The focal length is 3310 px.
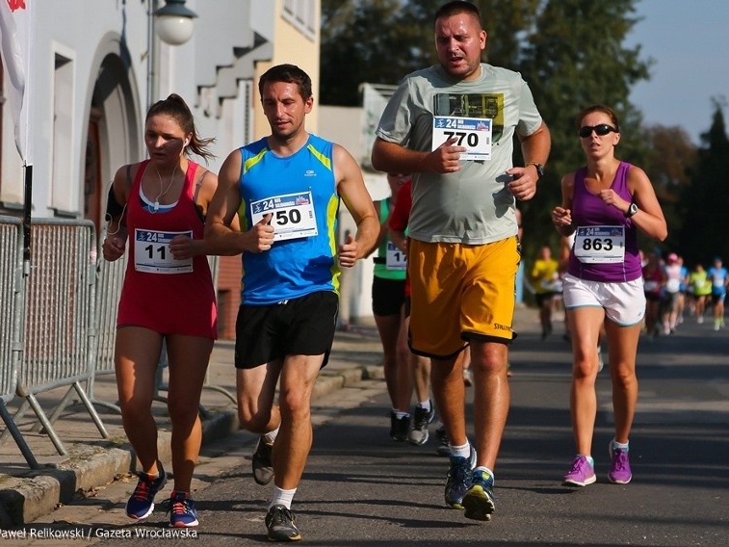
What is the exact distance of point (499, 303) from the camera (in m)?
15.0

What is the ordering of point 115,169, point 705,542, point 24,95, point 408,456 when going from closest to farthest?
1. point 705,542
2. point 24,95
3. point 408,456
4. point 115,169

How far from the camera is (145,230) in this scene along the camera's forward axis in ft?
48.0

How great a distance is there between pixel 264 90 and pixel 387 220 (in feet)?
27.4

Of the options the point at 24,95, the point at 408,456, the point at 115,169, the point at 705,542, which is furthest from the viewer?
the point at 115,169

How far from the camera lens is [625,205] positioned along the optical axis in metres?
17.6

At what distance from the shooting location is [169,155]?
48.4ft

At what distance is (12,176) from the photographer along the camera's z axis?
102 ft

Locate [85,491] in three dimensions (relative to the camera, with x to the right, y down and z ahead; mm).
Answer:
(-1396, 1091, 16551)

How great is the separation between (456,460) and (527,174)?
4.62ft

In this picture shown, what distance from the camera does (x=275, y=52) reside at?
206ft

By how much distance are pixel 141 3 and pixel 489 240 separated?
26594 mm

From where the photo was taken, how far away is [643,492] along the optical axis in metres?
17.1

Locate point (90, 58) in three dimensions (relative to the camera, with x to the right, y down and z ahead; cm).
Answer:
(-303, -237, 3651)

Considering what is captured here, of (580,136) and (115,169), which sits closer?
(580,136)

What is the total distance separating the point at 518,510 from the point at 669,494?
1.59m

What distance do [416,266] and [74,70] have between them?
20308mm

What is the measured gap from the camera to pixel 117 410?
68.1 ft

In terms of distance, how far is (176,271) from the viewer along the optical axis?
47.7 feet

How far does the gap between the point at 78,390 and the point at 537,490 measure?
123 inches

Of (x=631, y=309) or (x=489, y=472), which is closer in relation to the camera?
(x=489, y=472)

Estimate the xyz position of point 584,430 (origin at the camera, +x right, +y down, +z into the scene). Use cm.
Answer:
(116, 83, 1748)

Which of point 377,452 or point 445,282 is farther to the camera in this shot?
point 377,452
